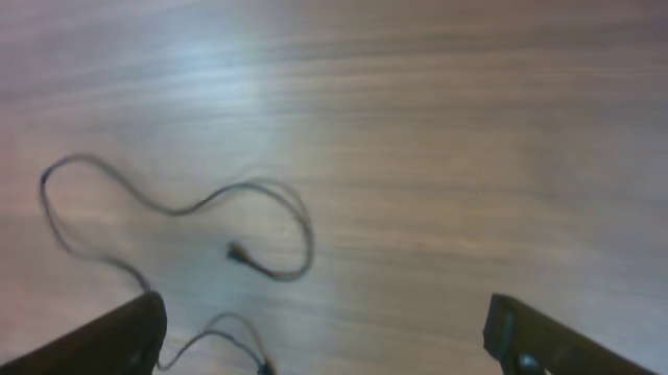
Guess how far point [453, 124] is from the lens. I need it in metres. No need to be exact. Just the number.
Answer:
0.25
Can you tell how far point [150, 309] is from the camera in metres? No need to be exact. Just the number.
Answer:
0.09
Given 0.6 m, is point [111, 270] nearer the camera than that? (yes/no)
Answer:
Yes
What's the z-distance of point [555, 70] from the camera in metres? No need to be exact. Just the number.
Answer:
0.22
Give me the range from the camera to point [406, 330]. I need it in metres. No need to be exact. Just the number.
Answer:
0.30
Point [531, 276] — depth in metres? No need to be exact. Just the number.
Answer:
0.26
